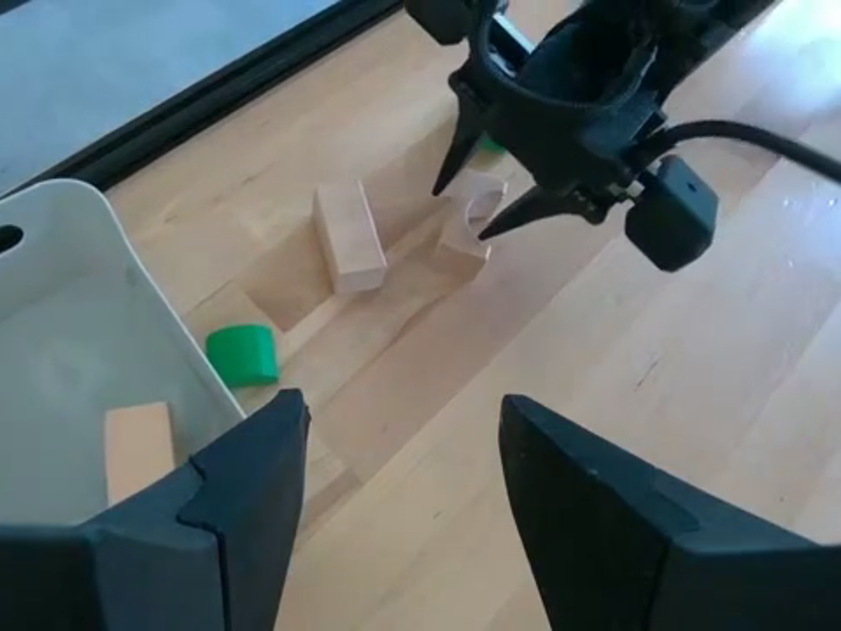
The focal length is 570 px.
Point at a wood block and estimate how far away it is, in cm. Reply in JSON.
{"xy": [342, 212], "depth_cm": 34.1}
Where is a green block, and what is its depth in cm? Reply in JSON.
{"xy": [240, 344], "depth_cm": 31.4}
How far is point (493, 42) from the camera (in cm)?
27.1
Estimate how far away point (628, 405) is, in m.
0.345
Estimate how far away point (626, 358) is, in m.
0.357
